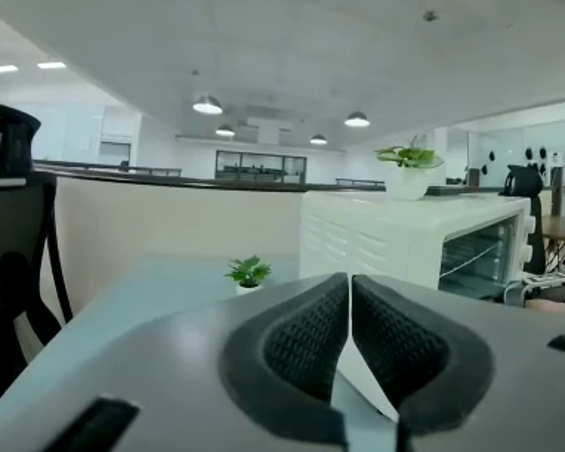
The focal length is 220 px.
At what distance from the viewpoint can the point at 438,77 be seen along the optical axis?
109.52 inches

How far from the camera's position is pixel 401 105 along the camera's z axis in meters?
3.91

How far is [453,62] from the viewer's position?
7.807 feet

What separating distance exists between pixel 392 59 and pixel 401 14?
4.004 ft

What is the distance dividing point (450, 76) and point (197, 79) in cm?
541.9

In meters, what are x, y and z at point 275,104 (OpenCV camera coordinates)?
(-0.326, -3.366, 5.739)

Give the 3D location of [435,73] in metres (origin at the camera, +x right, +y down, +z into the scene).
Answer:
(2.753, -2.775, 2.808)

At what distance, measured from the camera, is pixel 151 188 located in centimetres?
76.3

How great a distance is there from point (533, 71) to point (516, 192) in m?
2.75

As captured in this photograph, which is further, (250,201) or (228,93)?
(228,93)

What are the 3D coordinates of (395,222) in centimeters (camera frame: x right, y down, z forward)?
(10.5, 0.0, 19.5)

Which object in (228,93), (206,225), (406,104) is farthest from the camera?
(228,93)

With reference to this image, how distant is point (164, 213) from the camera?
0.79m

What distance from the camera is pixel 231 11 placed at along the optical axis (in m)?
2.47

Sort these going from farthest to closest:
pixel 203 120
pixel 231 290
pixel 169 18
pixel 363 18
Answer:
pixel 203 120 > pixel 169 18 > pixel 363 18 > pixel 231 290

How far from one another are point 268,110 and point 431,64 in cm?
454.8

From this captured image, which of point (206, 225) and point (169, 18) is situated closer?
point (206, 225)

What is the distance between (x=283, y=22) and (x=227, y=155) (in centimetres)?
449.5

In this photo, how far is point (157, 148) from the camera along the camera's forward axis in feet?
18.56

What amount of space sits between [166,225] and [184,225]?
63 millimetres

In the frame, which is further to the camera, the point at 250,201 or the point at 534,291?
the point at 250,201

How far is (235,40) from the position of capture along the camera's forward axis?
319.0cm

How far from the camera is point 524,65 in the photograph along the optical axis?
1.30 m
